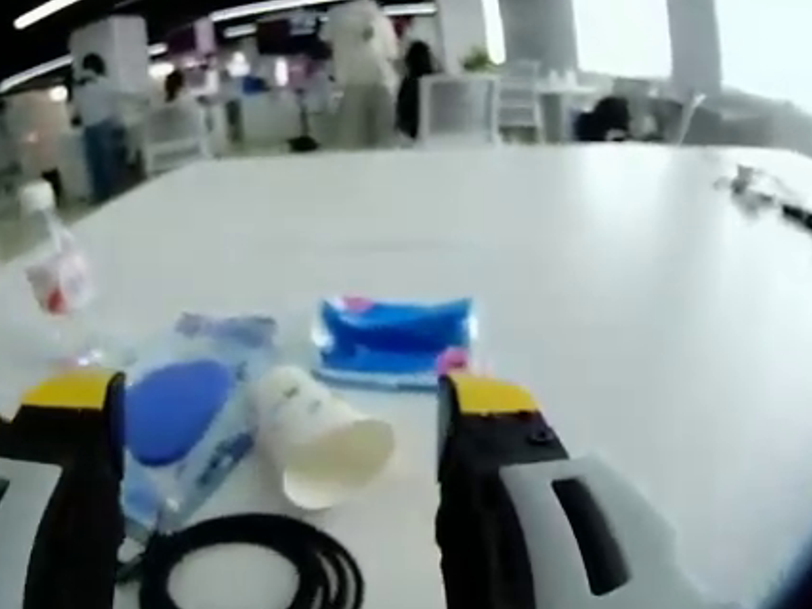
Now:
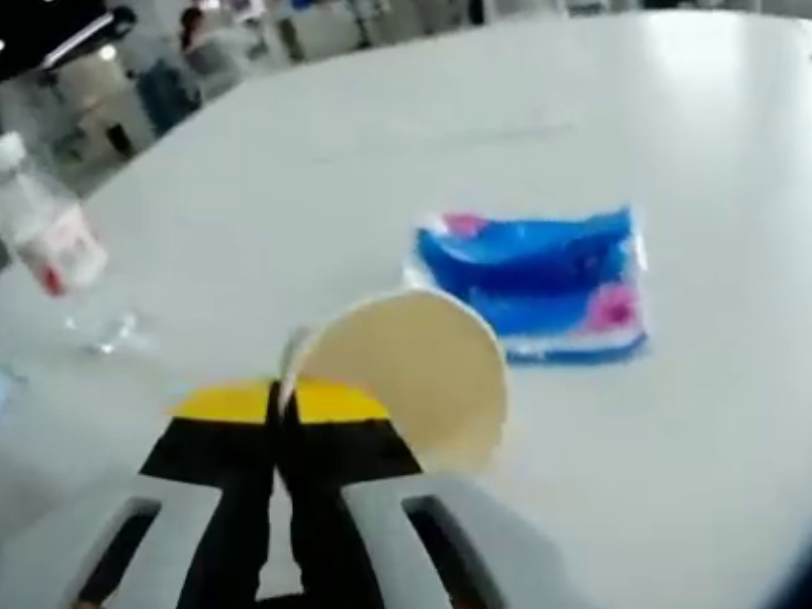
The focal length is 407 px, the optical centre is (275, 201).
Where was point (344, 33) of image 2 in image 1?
[287, 124]
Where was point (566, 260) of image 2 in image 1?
[424, 330]
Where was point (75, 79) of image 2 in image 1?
[22, 111]
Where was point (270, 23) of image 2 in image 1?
[219, 103]
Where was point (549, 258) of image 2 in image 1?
[410, 327]
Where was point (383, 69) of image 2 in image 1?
[321, 173]
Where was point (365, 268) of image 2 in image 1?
[285, 326]
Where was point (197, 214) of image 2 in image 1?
[152, 272]
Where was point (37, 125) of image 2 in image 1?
out of view
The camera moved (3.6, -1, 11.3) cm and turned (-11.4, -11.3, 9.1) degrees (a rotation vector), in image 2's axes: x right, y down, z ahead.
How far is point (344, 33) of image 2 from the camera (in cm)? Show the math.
In image 1: (287, 124)
Lens distortion: too large to triangulate
Estimated depth ~ 383.2 cm
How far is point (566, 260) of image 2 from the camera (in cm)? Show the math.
In image 1: (424, 330)
Lens distortion: too large to triangulate
Estimated depth ~ 16.8 cm
